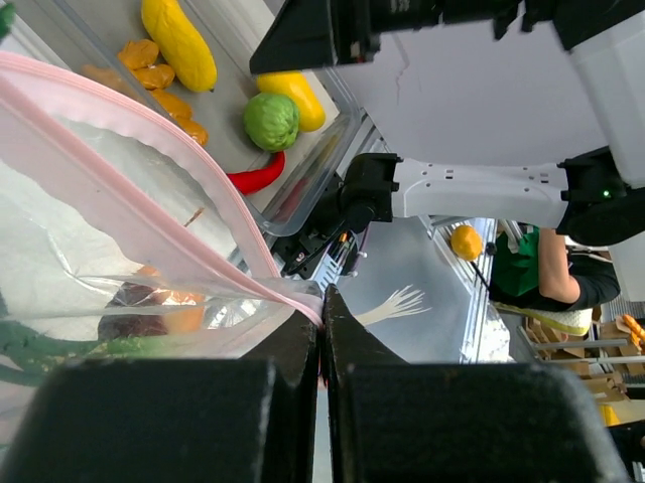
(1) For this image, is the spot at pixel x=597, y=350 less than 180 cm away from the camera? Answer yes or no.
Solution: No.
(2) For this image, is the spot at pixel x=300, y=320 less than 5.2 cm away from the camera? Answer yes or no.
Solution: No.
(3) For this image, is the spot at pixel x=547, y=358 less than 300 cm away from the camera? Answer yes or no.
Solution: No.
